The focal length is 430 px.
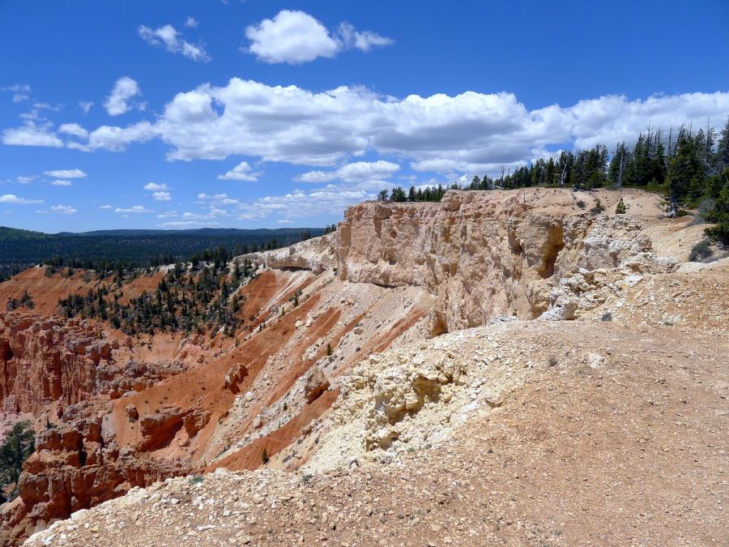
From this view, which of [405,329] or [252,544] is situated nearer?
[252,544]

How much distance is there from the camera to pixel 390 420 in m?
10.2

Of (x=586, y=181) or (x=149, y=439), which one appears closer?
(x=149, y=439)

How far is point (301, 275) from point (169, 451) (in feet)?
96.6

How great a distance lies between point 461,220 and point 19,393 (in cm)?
6094

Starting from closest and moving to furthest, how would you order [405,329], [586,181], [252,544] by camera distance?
[252,544]
[405,329]
[586,181]

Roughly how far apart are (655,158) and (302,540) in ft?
170

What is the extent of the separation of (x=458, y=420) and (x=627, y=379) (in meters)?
3.23

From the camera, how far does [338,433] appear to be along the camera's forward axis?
12.5 metres

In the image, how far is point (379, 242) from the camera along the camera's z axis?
43219 millimetres

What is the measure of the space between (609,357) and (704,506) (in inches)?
140

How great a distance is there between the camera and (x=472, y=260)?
946 inches

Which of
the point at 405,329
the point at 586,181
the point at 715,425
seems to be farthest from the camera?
the point at 586,181

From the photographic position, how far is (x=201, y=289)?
65.0m

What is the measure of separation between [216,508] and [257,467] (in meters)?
18.1

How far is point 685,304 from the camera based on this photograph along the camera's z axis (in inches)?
443

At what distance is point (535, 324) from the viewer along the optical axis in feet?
38.5

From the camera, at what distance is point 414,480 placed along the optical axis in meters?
6.21

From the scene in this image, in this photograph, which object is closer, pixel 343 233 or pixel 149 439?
pixel 149 439

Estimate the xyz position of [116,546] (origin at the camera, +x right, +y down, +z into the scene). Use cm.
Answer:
(-318, 350, 546)

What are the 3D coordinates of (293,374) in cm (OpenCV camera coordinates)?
(-560, 800, 3369)

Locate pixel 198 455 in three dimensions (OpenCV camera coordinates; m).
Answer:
(-11.84, 12.97, 30.45)

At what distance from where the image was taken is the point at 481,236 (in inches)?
912
